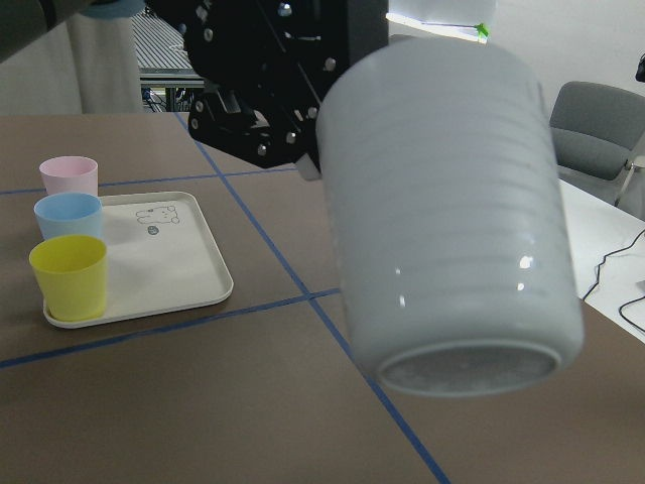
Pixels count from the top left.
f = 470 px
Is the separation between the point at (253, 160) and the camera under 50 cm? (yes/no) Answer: Yes.
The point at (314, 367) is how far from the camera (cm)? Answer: 53.2 cm.
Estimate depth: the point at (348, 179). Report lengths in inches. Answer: 5.9 in.
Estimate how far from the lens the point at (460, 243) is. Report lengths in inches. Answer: 5.2 in.
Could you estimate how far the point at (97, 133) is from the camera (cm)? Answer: 103.9 cm.
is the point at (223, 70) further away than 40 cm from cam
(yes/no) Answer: No.
